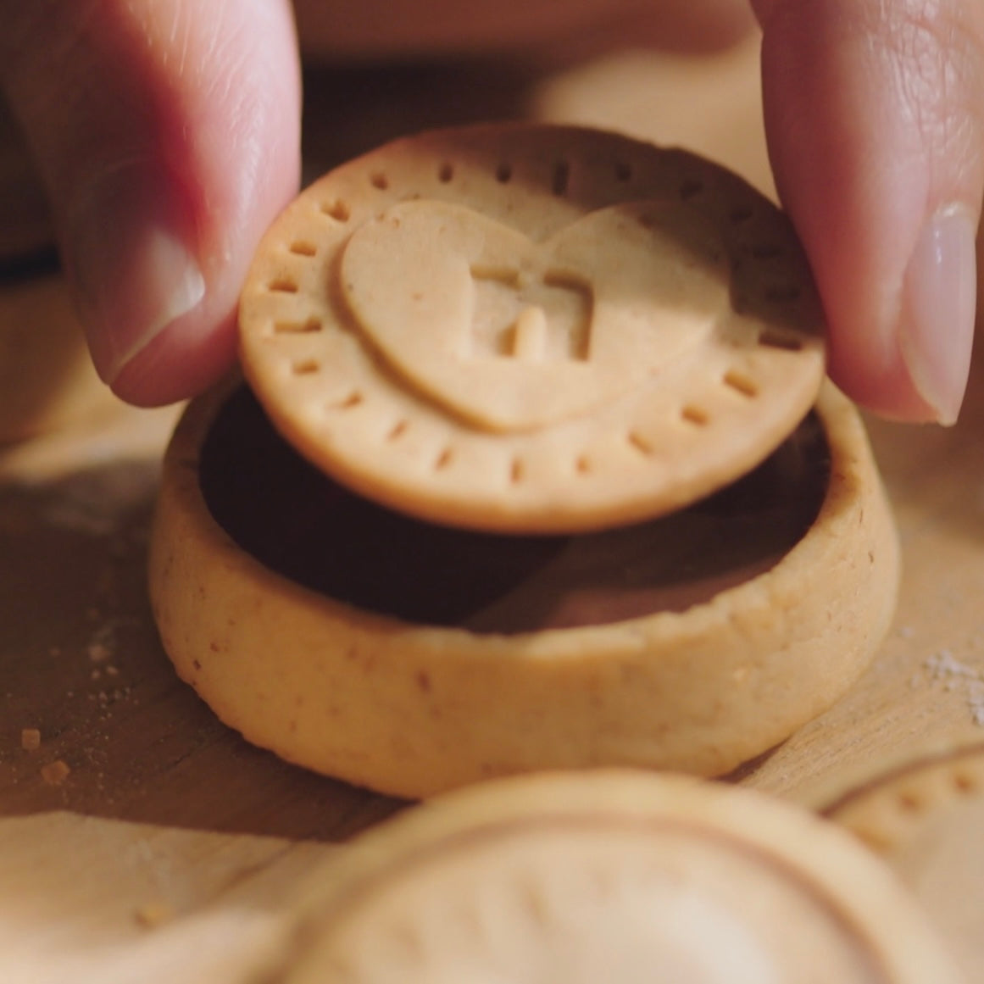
**How far away does the round biscuit located at [509, 676] sit from the point where this was shot? Use a full sentence.**
From where the picture was taken, the round biscuit located at [509, 676] is about 13.2 cm away.

**For this image, determine the depth of the biscuit lid located at [531, 329]. Use a full sentence.**
Looking through the camera, the biscuit lid located at [531, 329] is about 13.7 cm away.

**distance camera the chocolate filling
Use a full sentence.**
The camera sees the chocolate filling at a depth of 13.7 cm.

